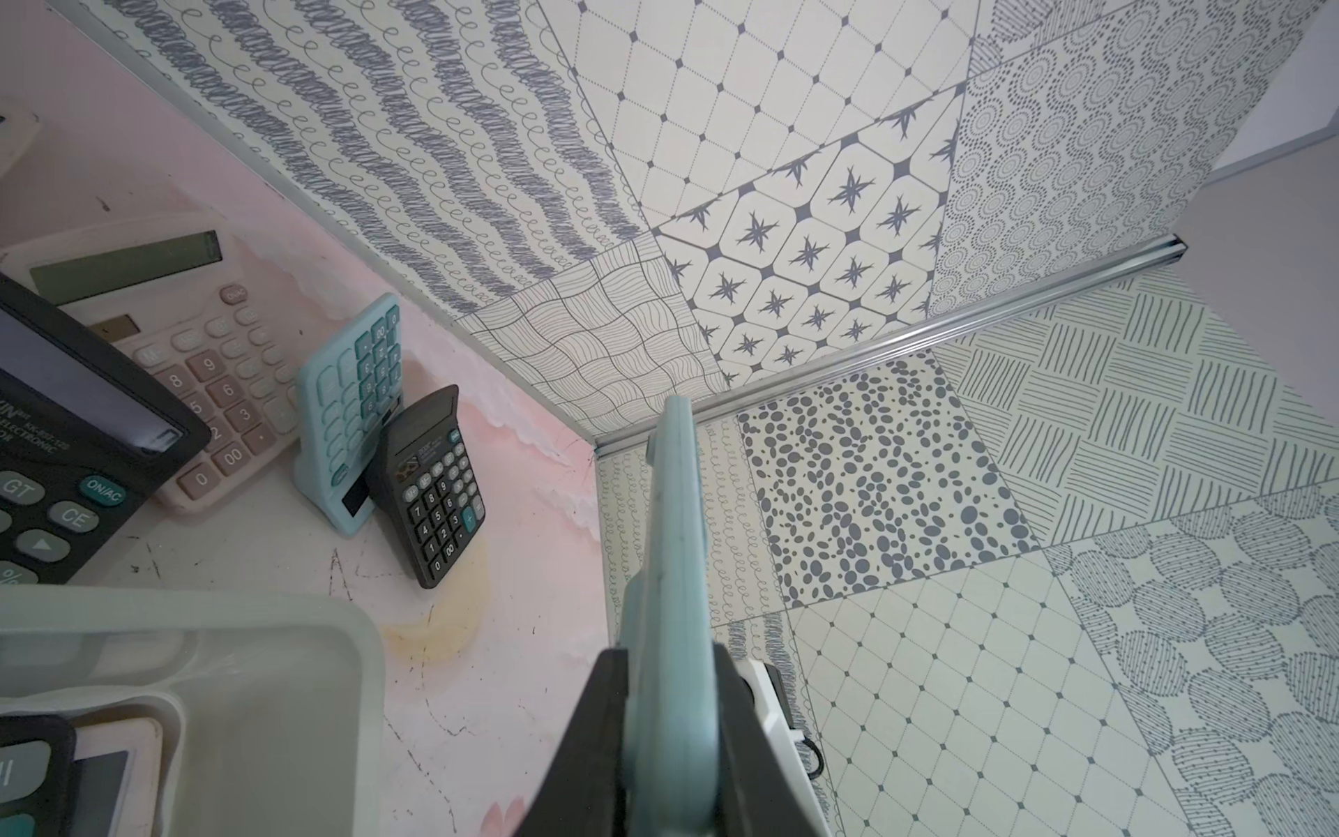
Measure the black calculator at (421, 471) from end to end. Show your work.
Actual size ≈ 14.5 cm
Edges: (407, 408), (444, 574)
Size in the image = √((444 − 407)² + (574 − 408)²) = 170 px
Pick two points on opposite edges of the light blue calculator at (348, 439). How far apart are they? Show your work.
Actual size ≈ 15.2 cm
Edges: (347, 533), (350, 321)
Size in the image = √((350 − 347)² + (533 − 321)²) = 212 px
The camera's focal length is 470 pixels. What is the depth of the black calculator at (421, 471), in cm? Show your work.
Depth = focal length × actual size / size in the image = 470 × 14.5 / 170 = 40.1 cm
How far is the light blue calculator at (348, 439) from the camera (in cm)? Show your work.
Depth = focal length × actual size / size in the image = 470 × 15.2 / 212 = 33.7 cm
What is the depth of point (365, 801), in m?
0.185
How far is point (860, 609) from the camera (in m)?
0.665
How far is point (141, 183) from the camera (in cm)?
30.4
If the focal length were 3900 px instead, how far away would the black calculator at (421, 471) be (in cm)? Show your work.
Depth = focal length × actual size / size in the image = 3900 × 14.5 / 170 = 332.6 cm
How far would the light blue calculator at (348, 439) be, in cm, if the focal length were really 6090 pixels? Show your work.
Depth = focal length × actual size / size in the image = 6090 × 15.2 / 212 = 436.6 cm
